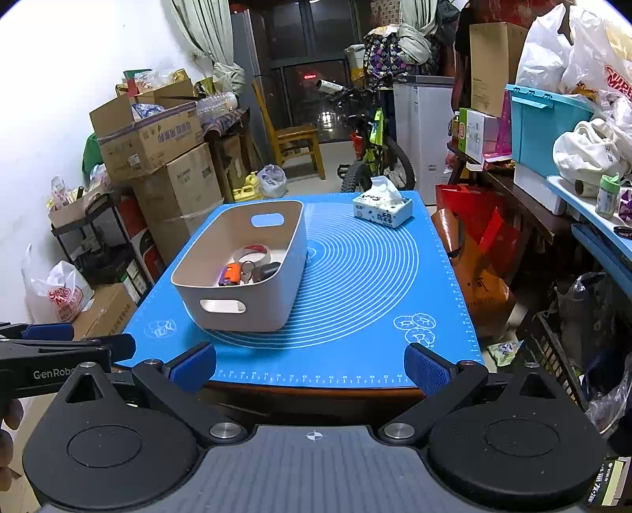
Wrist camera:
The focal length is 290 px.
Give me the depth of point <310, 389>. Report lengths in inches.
16.1 in.
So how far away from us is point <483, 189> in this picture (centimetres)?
117.3 cm.
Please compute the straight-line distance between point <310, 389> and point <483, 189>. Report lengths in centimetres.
124.4 cm.
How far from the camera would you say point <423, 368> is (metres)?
0.113 m.
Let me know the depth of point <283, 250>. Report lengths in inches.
27.7 in.
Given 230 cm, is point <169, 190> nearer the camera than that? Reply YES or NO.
YES.
